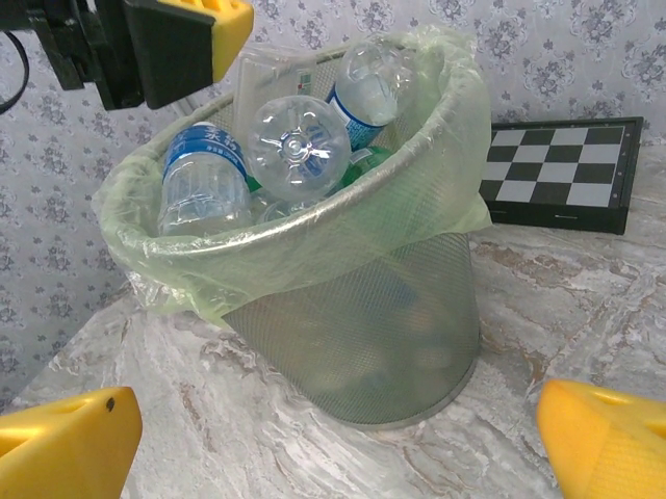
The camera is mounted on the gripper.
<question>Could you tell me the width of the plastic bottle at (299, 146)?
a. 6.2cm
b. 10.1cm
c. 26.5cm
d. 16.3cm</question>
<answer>a</answer>
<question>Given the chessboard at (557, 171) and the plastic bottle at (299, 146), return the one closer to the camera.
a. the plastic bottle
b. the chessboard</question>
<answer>a</answer>
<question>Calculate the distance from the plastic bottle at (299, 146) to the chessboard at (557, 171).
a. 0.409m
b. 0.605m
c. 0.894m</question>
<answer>a</answer>
